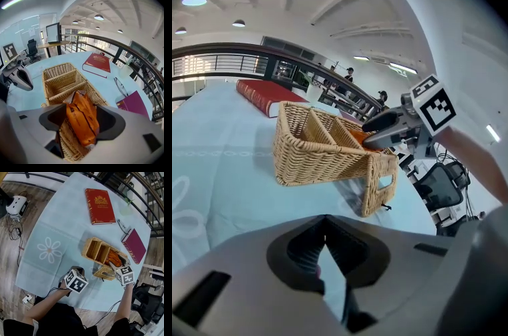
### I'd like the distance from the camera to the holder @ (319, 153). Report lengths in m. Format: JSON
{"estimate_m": 0.120}

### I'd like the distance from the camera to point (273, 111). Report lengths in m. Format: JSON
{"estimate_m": 0.222}

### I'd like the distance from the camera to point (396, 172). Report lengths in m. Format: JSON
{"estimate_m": 0.281}

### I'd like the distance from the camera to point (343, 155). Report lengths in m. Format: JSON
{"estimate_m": 0.148}

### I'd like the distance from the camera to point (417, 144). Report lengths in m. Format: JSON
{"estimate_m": 0.186}

